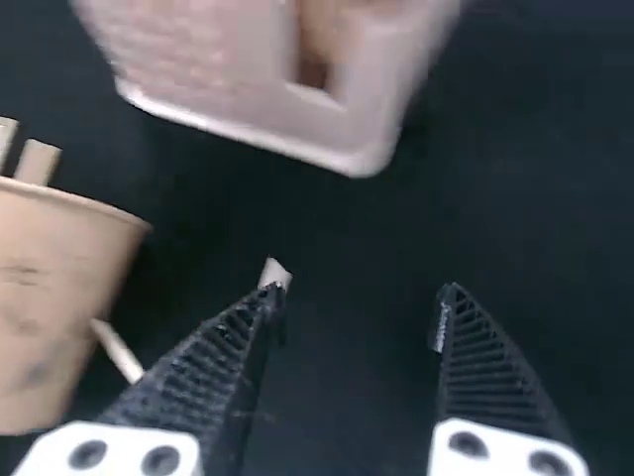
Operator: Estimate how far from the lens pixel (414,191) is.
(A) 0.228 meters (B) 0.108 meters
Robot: (A) 0.228 meters
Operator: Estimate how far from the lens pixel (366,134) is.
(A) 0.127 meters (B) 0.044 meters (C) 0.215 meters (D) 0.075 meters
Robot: (C) 0.215 meters
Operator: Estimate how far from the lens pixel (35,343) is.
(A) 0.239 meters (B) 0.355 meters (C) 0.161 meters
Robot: (C) 0.161 meters
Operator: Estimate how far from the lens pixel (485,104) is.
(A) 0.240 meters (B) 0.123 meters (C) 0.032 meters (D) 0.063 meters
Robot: (A) 0.240 meters
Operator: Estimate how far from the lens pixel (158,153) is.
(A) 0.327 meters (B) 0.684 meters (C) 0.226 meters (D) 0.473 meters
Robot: (C) 0.226 meters
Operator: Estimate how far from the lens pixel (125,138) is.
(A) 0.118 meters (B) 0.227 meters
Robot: (B) 0.227 meters
